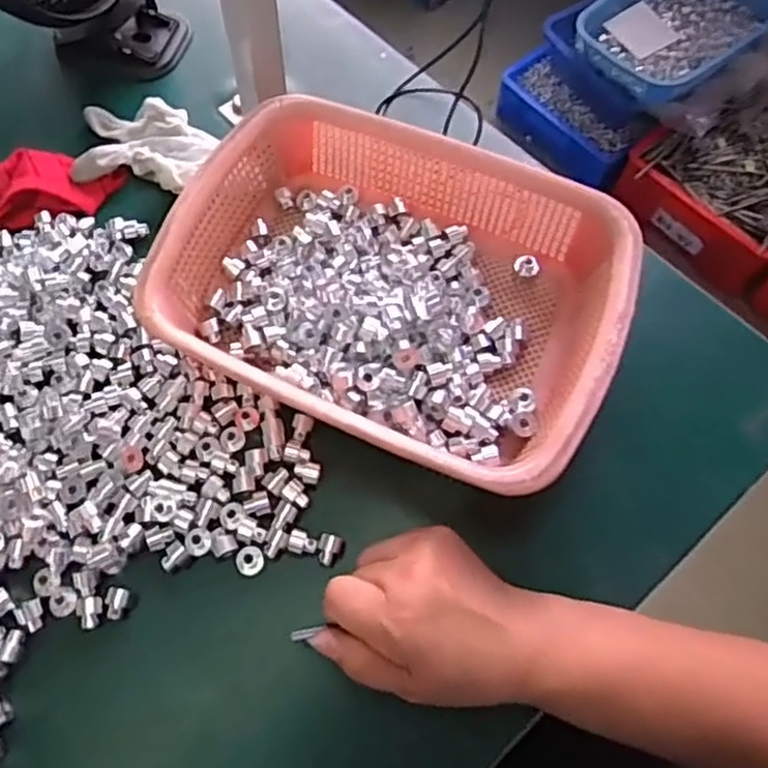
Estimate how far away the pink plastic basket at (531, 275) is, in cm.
50.1
